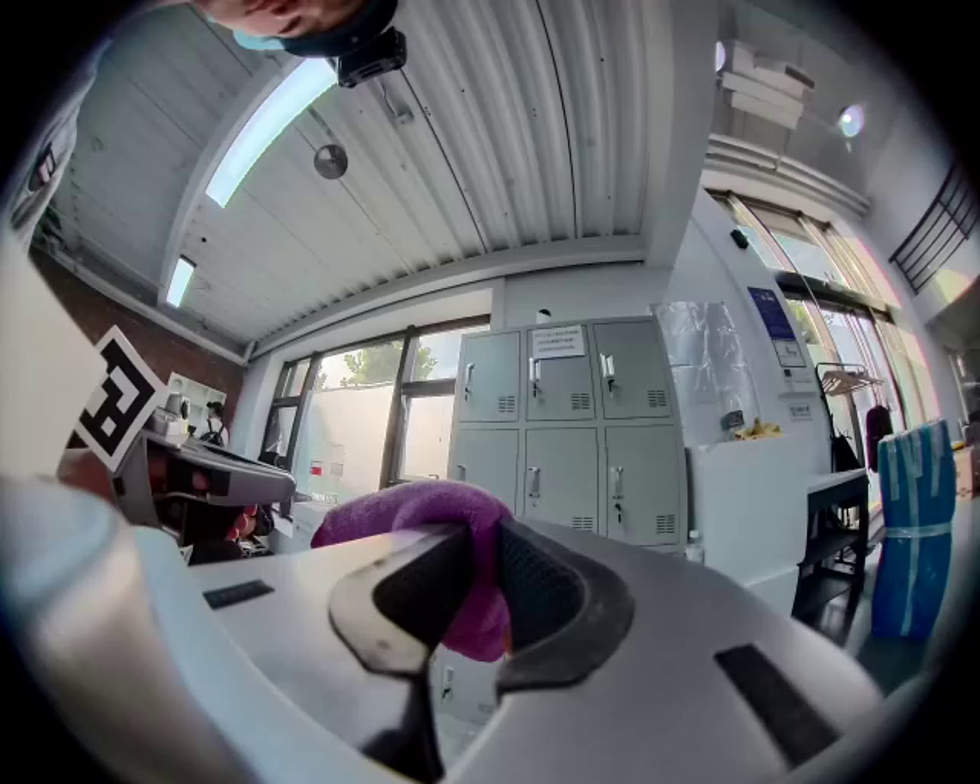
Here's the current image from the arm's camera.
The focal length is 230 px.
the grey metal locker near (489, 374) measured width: 26 centimetres
